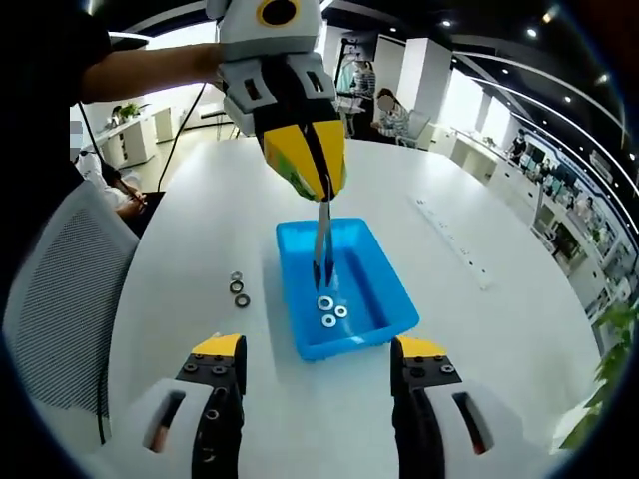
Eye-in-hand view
Work out which of the table washers near (239, 287) and the spot at pixel (381, 132) is closer to the camera. The table washers near (239, 287).
please estimate depth for the container near (374, 289) ~25.7 cm.
What is the distance between the camera and the spot at pixel (419, 238)? ~36.8 cm.
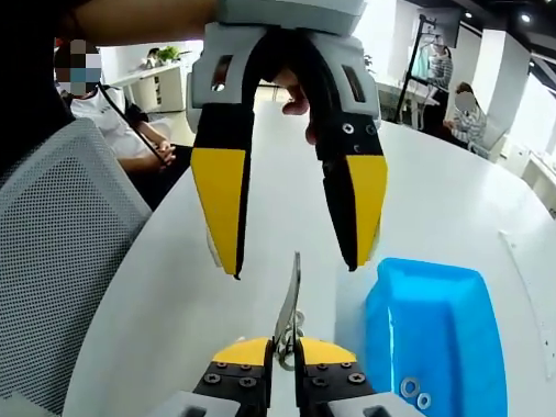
Work out which of the spot at pixel (169, 155) and the spot at pixel (185, 354) is closer to the camera. The spot at pixel (185, 354).
please estimate depth for the spot at pixel (357, 86) ~10.0 cm.
What is the distance between the camera and the spot at pixel (412, 167)? ~41.5 cm.
